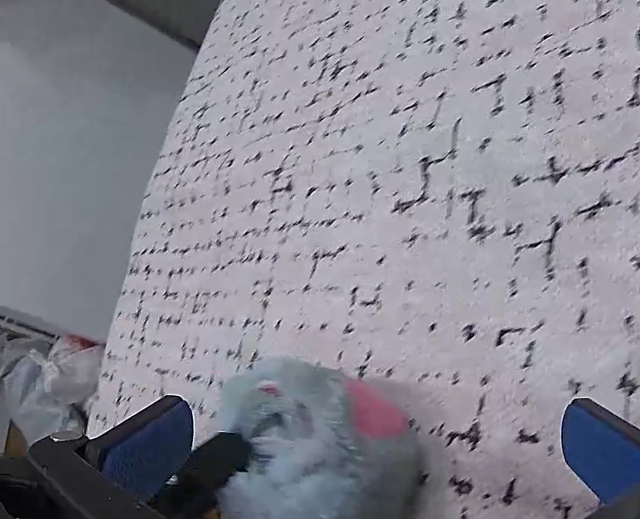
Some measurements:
Pixel (596,47) appears at a camera distance of 226 mm.
The distance from pixel (26,270) to pixel (272,322) is 1258 mm.
The camera is separated from pixel (480,226) by 251 mm.
From where the picture was taken, pixel (272,322) is about 359 mm away.
Between pixel (489,276) and pixel (26,270), the object deeper in the scene is pixel (26,270).
